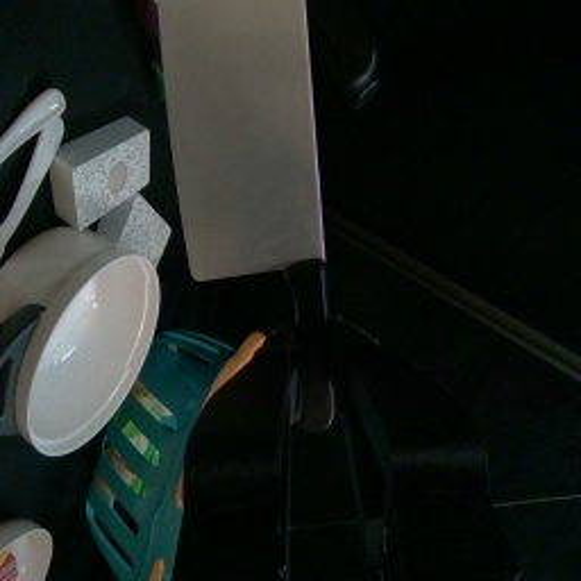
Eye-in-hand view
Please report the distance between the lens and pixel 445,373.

46.0 centimeters.

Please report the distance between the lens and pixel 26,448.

29.8 centimeters.

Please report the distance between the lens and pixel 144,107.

28.7 centimeters.

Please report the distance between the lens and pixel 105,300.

30.2 centimeters.

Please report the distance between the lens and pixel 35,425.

22.9 centimeters.

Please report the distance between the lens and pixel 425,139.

39.3 centimeters.

